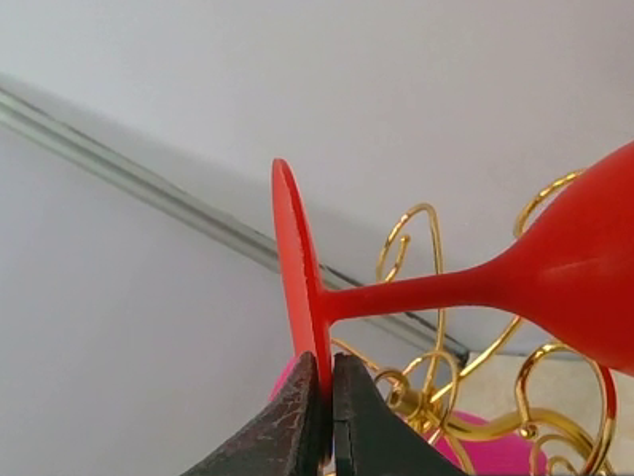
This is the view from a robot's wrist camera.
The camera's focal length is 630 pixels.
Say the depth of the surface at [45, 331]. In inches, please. Around 29.7 in.
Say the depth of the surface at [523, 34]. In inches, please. Around 11.8 in.
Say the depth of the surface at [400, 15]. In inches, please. Around 13.0 in.
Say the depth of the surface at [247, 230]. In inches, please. Around 32.6 in.
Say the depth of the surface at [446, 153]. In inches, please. Around 17.3 in.
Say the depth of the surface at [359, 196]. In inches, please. Around 23.1 in.
